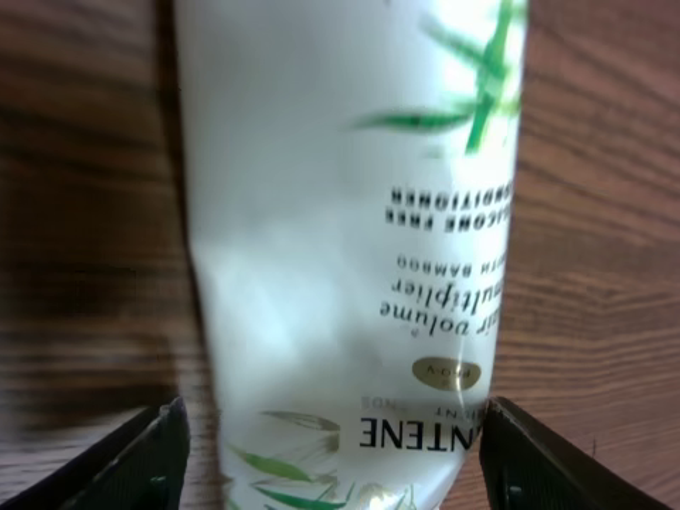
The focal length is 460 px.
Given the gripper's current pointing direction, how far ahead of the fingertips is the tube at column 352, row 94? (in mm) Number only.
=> 5
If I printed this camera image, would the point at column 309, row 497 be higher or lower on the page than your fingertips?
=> lower
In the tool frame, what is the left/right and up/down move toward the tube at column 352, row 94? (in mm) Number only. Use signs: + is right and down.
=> [3, -64]
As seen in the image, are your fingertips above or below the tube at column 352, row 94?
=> below
